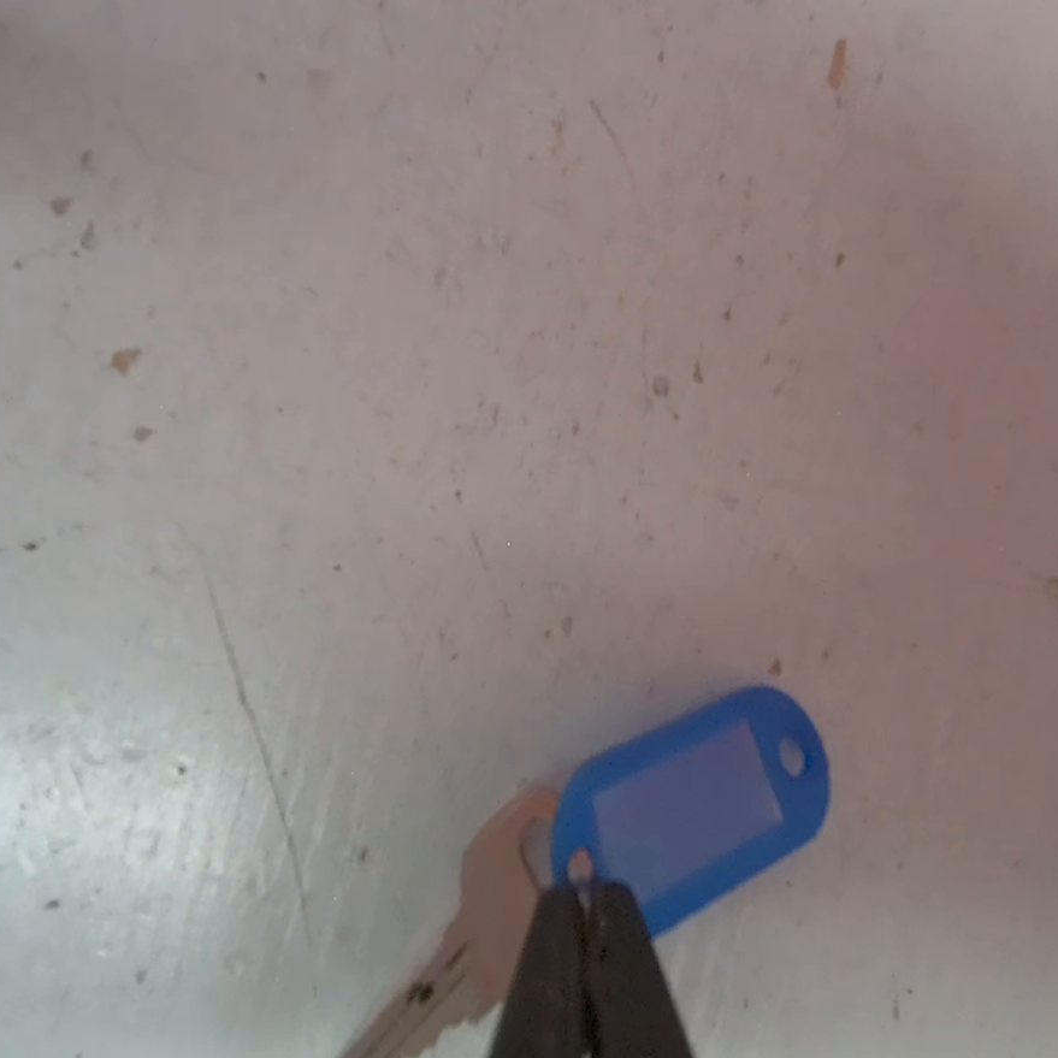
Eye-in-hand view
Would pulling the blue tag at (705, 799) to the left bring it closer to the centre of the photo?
yes
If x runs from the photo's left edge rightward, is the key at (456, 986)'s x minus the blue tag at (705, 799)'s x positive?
no
